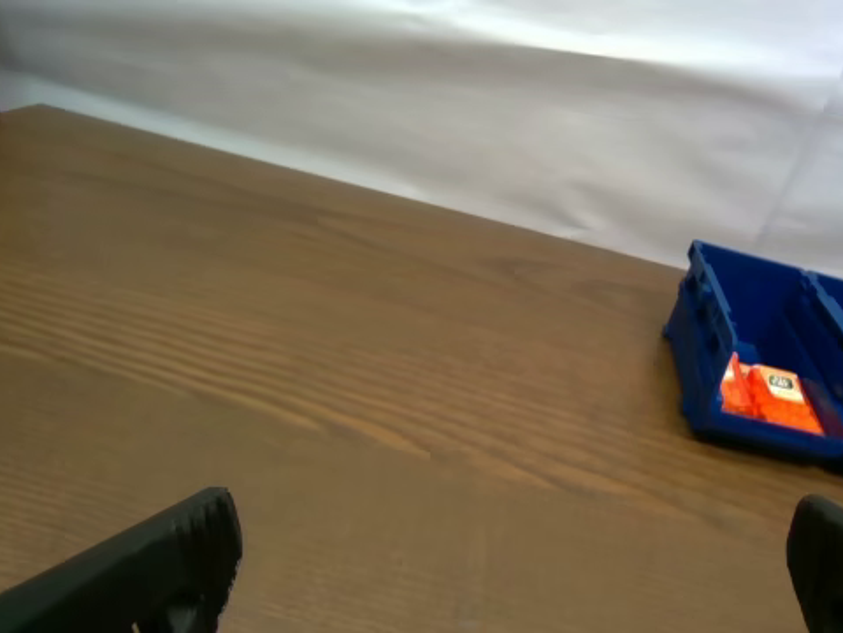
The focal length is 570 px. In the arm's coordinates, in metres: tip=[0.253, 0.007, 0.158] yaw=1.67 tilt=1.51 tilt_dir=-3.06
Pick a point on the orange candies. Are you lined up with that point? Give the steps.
Orange candies: pixel (773, 394)
Going straight down, the gripper lands: below the image
Gap right in the image ≈ 0.202 m
Gap up in the image ≈ 0.251 m
Image right, in the arm's axes = (cos(yaw), sin(yaw)) = (cos(1.67), sin(1.67)) = (-0.099, 0.995)
Image up, in the arm's axes = (-sin(yaw), cos(yaw)) = (-0.995, -0.099)
Move = gap right * image right + gap up * image up = 0.202 * (-0.099, 0.995) + 0.251 * (-0.995, -0.099) = (-0.270, 0.176) m
New position = tip + move = (0.253, 0.007) + (-0.270, 0.176) = (-0.017, 0.183) m
Distance to move = sqrt((-0.270)^2 + 0.176^2) = 0.322 m
Lined up (within 0.02 m)? 0.322 >= 0.02, so no
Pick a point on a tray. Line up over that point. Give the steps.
Tray: pixel (778, 317)
Going straight down, the gripper lands: below the image
Gap right in the image ≈ 0.239 m
Gap up in the image ≈ 0.354 m
Image right, in the arm's axes = (cos(yaw), sin(yaw)) = (cos(1.67), sin(1.67)) = (-0.099, 0.995)
Image up, in the arm's axes = (-sin(yaw), cos(yaw)) = (-0.995, -0.099)
Move = gap right * image right + gap up * image up = 0.239 * (-0.099, 0.995) + 0.354 * (-0.995, -0.099) = (-0.376, 0.203) m
New position = tip + move = (0.253, 0.007) + (-0.376, 0.203) = (-0.123, 0.210) m
Distance to move = sqrt((-0.376)^2 + 0.203^2) = 0.427 m
Lined up before the move (within 0.02 m)? 0.427 >= 0.02, so no
